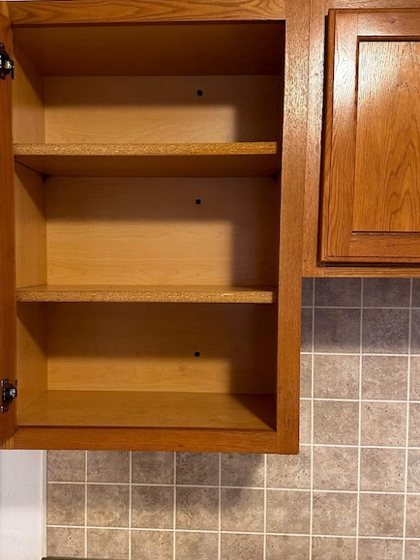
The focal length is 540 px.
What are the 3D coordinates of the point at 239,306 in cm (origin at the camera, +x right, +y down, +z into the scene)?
(7, 6, 134)

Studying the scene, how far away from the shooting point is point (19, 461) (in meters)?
1.35

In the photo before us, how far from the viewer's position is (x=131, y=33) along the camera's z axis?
1074 millimetres

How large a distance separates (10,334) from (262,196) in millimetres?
668

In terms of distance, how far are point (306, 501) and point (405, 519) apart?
9.6 inches

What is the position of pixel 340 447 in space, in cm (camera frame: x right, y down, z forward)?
(32, 42, 137)

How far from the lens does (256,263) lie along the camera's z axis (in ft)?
4.36

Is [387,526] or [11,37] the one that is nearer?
[11,37]

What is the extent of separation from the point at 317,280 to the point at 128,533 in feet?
2.65

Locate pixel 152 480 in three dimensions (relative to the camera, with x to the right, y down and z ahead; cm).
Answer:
(-15, 51, 137)

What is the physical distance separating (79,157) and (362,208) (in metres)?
0.55

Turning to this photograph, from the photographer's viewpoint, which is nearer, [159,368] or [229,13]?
[229,13]

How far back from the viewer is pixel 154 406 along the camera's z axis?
1.20 m

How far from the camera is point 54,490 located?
1.38m

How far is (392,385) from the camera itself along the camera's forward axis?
1368mm

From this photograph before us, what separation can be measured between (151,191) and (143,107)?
20 centimetres

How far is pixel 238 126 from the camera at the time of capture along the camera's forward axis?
4.32 feet

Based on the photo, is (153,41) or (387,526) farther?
(387,526)

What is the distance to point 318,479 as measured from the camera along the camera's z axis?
53.9 inches

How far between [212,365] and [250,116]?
0.61 meters

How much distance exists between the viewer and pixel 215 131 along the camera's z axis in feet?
4.31
